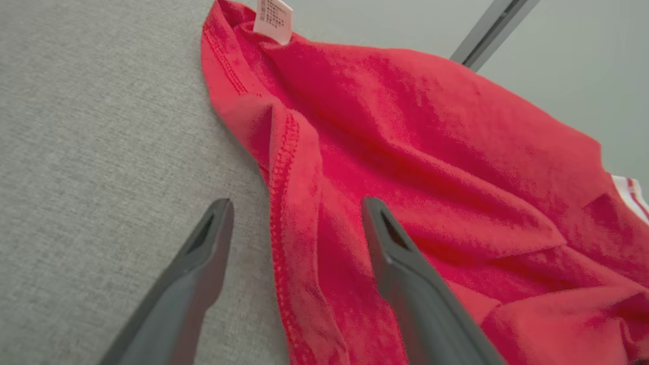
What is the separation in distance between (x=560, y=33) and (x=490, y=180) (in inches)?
22.95

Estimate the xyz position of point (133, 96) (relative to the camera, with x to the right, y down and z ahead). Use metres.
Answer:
(-0.102, -0.046, 0.164)

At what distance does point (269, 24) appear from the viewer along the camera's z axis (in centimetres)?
19.2

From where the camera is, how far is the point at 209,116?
176 mm

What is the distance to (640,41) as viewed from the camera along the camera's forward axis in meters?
0.558

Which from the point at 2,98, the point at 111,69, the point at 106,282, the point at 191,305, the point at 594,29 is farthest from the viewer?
the point at 594,29

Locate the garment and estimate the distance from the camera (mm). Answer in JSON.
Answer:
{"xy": [445, 131], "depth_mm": 170}

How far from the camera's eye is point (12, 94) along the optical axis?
0.141 meters

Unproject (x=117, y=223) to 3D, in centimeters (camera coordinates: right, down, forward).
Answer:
(-8.3, 1.7, 12.5)

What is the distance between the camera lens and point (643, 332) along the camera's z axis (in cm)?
16.1

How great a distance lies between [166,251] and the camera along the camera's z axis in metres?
0.126

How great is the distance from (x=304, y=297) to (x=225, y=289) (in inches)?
1.23

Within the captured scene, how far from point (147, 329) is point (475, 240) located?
0.471 ft

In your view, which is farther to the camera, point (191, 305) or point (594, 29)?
point (594, 29)

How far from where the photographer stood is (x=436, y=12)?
1.887 feet

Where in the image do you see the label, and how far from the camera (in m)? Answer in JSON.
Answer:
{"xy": [273, 16], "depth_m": 0.188}

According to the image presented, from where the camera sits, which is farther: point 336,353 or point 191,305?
point 336,353

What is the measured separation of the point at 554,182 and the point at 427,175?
0.067 meters

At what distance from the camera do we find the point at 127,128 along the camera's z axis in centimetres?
15.2
